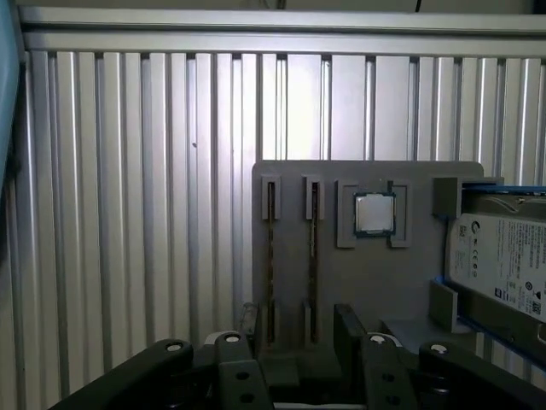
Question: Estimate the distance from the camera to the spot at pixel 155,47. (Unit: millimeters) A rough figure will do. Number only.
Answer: 290

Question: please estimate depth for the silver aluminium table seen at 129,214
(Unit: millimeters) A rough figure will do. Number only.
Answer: 300

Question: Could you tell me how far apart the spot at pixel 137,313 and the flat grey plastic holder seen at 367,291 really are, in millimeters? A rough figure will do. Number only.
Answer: 209

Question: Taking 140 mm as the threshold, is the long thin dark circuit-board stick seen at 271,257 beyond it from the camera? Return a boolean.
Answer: true

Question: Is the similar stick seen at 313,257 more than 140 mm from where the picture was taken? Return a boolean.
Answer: true

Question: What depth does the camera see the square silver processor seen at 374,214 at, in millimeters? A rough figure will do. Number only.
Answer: 285

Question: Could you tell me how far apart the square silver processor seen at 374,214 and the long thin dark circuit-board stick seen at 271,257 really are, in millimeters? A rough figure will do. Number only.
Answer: 95

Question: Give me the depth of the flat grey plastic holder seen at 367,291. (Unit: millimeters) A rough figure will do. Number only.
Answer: 301

